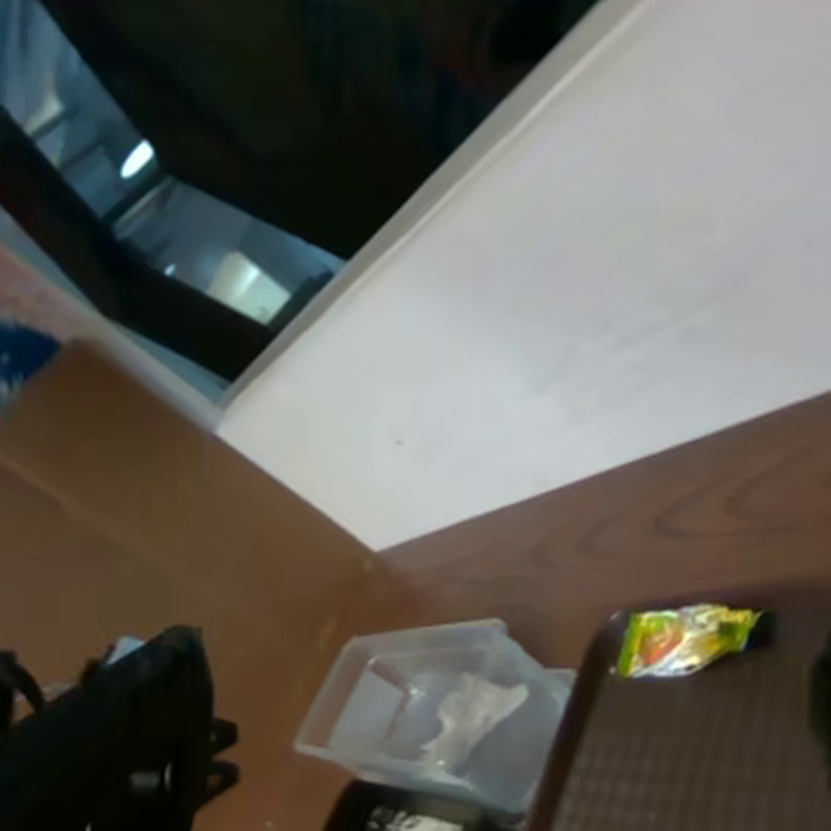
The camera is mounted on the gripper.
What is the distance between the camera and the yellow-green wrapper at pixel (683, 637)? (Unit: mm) about 589 millimeters
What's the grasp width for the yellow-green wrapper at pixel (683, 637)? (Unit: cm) about 4.7 centimeters
